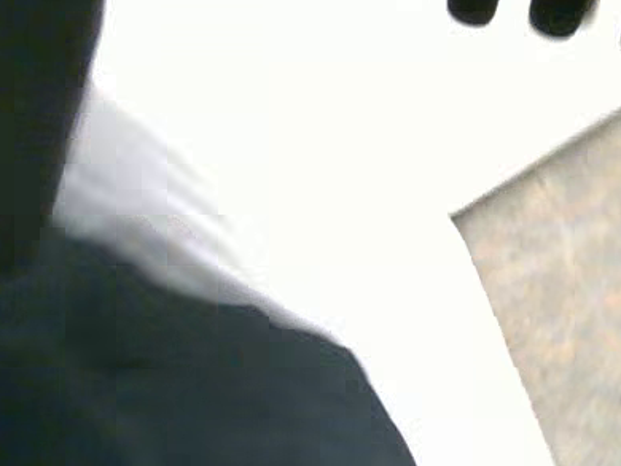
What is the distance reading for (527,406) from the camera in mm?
692

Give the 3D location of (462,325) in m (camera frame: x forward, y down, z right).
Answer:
(0.659, 0.099, 0.163)

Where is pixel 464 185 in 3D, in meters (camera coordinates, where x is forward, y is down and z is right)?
(0.893, -0.069, 0.223)

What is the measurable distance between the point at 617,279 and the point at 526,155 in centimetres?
22.7

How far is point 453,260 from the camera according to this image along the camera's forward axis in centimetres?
78.0

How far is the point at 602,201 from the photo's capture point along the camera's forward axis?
0.778m

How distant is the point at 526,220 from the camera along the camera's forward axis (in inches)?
33.27

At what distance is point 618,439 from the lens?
621 mm

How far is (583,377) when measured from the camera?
680 millimetres

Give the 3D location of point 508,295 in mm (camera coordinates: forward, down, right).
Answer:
(802, 81, 260)

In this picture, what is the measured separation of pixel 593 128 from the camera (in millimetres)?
837

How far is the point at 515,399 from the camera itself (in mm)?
663

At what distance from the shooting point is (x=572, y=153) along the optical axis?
84.6 centimetres
